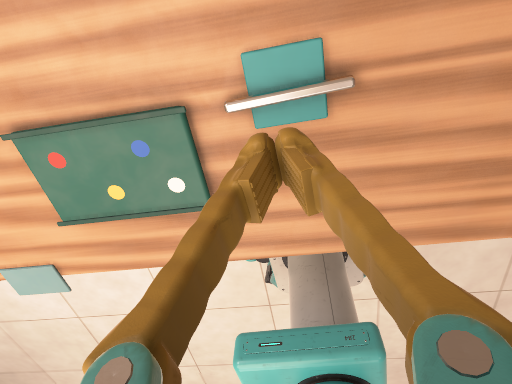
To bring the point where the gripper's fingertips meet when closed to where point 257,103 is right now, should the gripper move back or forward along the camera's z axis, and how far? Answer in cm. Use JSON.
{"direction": "forward", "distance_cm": 18.7}

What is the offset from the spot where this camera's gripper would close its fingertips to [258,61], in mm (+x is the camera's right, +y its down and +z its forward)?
(-10, -124, 175)

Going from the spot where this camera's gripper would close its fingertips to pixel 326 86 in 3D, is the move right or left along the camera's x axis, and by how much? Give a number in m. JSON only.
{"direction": "right", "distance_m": 0.065}

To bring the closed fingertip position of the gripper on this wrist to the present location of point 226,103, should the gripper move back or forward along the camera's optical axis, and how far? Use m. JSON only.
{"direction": "forward", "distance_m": 0.191}

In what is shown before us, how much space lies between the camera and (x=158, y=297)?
0.096m

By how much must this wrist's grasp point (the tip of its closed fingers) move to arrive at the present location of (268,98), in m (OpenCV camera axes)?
(0.002, -0.086, 0.183)

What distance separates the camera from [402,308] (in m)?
0.083

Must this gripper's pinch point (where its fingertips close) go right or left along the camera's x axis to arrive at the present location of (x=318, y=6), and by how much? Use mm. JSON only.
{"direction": "right", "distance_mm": 51}

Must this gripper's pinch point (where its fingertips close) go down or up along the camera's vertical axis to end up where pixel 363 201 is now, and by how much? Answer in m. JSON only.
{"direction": "down", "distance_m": 0.023}

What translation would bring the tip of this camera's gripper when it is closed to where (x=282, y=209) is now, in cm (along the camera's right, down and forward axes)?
(2.6, 4.6, 29.1)

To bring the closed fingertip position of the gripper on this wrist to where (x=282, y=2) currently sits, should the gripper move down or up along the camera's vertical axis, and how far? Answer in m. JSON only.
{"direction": "up", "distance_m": 0.174}

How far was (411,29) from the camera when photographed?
1.085 ft

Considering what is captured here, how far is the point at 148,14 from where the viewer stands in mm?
337

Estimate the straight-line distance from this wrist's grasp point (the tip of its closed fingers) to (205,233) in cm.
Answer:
7.6

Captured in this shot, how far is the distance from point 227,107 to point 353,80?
142mm

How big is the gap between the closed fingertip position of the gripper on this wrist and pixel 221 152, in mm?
255

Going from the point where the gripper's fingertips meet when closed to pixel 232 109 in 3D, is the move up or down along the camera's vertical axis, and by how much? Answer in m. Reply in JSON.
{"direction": "up", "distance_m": 0.076}

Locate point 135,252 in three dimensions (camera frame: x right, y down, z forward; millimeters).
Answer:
(-202, 102, 533)

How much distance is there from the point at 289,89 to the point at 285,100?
0.041 feet
